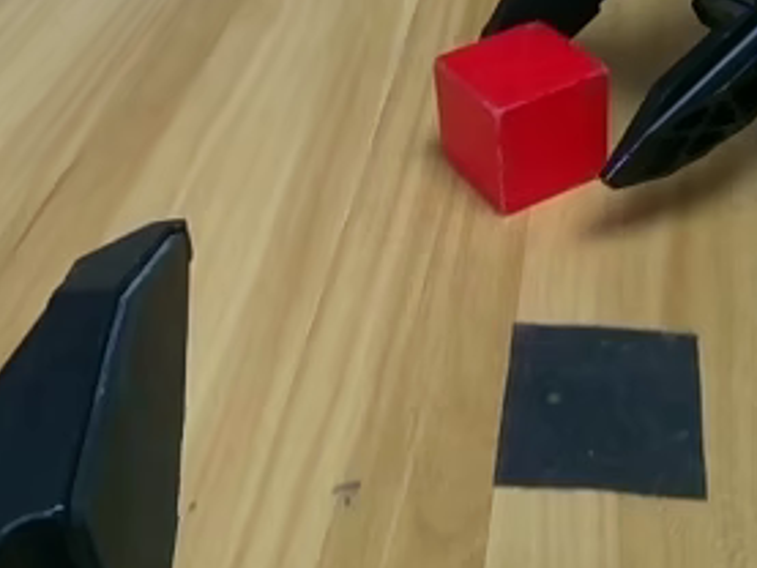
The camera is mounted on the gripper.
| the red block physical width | 5.6 cm |
